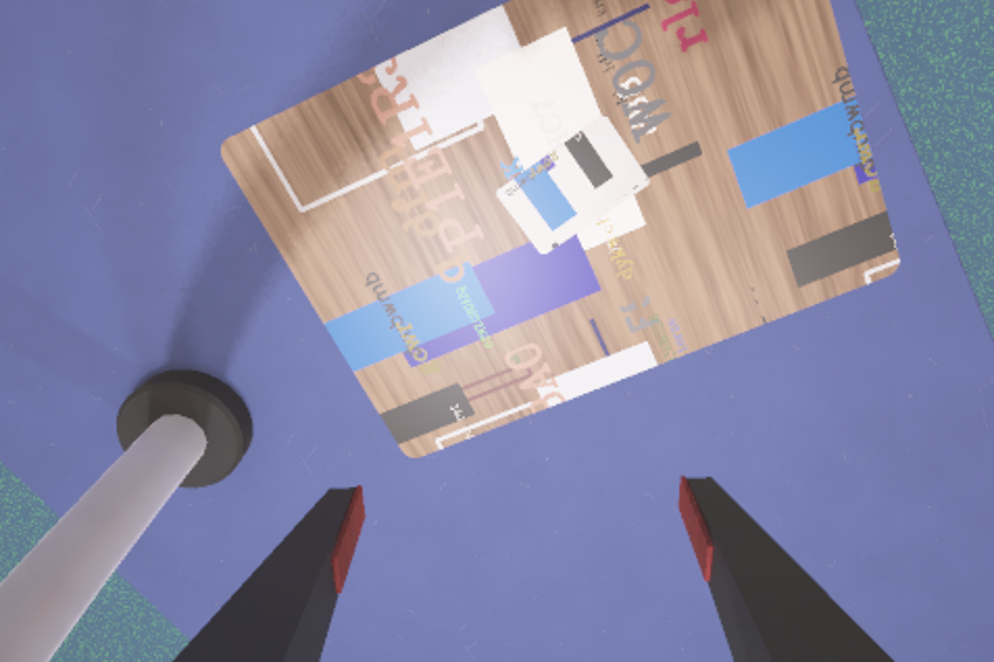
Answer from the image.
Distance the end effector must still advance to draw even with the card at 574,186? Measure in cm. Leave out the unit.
27.8

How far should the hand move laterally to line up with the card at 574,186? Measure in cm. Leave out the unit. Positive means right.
+3.8

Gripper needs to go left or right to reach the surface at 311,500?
left

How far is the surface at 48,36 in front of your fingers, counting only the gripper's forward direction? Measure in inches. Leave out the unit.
11.3

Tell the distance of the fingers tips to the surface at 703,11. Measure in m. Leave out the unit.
0.321

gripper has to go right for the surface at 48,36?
nope

